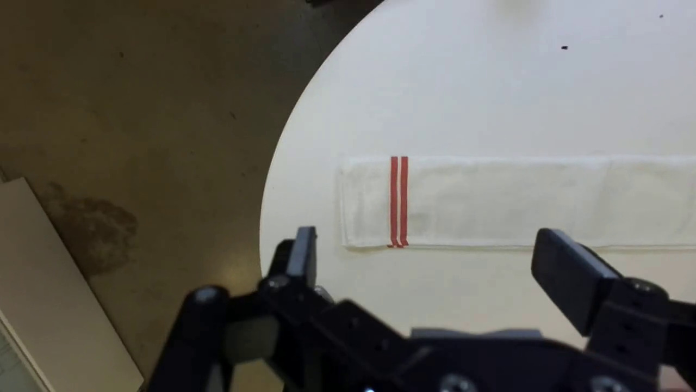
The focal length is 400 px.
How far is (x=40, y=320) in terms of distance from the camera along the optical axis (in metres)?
1.32

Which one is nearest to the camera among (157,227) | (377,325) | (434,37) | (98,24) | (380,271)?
(377,325)

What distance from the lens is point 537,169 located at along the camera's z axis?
0.56m

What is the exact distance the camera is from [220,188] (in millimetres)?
1359

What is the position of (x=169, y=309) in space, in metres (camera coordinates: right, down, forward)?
(-0.701, 0.435, 1.549)

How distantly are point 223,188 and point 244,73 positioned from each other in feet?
1.28

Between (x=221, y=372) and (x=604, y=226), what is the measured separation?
63.1 centimetres

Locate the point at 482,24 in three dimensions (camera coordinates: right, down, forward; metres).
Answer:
(0.166, -0.219, 0.504)

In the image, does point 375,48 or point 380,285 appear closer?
point 375,48

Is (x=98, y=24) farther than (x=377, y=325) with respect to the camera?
Yes

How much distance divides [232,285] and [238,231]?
0.746 feet

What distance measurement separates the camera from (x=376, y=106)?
54.7cm

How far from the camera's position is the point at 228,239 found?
4.665ft

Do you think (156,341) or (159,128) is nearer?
(159,128)

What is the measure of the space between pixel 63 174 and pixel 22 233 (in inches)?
9.06

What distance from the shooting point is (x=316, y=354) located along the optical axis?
3.77 inches

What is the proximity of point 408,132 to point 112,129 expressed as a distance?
3.804 feet

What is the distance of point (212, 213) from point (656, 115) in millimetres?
1252

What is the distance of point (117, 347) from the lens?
5.240 feet

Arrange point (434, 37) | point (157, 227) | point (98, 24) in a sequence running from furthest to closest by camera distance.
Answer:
point (157, 227) → point (98, 24) → point (434, 37)

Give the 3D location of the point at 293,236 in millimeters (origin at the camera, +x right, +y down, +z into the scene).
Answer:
(-89, 60, 618)

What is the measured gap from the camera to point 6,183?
4.349 feet

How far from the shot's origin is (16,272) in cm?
128.5
